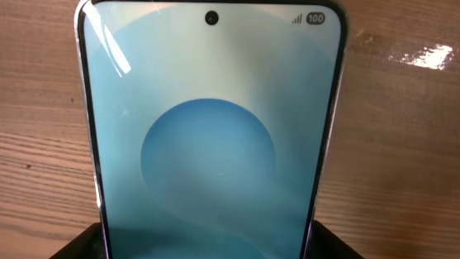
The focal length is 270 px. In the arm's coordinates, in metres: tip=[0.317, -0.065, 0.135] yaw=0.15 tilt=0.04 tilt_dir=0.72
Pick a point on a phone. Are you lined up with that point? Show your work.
Phone: at (211, 69)
Spot straight below the gripper: (202, 236)
Error right in the image ≈ 0.003 m
Error up in the image ≈ 0.058 m
Image right, in the arm's axes = (cos(yaw), sin(yaw)) = (cos(0.15), sin(0.15)) = (0.989, 0.149)
Image up, in the arm's axes = (-sin(yaw), cos(yaw)) = (-0.149, 0.989)
Move = error right * image right + error up * image up = 0.003 * (0.989, 0.149) + 0.058 * (-0.149, 0.989) = (-0.006, 0.058) m
Goal = tip + move = (0.317, -0.065) + (-0.006, 0.058) = (0.311, -0.007) m
Length of the move = sqrt((-0.006)^2 + 0.058^2) = 0.058 m
Lined up (within 0.02 m)? 0.058 >= 0.02, so no
